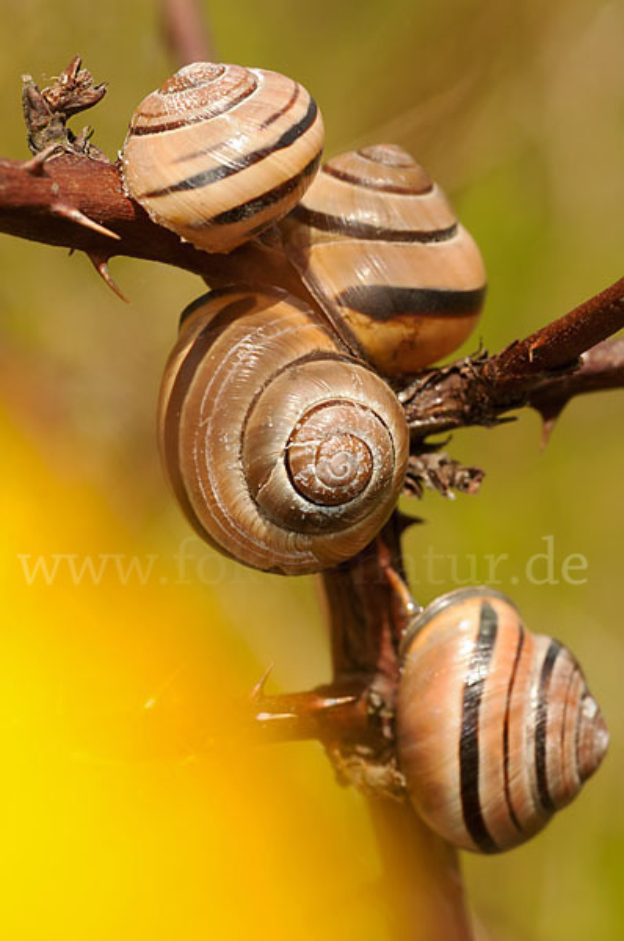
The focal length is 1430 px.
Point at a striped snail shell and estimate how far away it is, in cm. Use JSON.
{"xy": [278, 433], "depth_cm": 10.4}
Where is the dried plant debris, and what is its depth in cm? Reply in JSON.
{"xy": [60, 110], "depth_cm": 9.9}
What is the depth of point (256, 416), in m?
0.10
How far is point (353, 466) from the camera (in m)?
0.10
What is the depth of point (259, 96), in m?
0.10
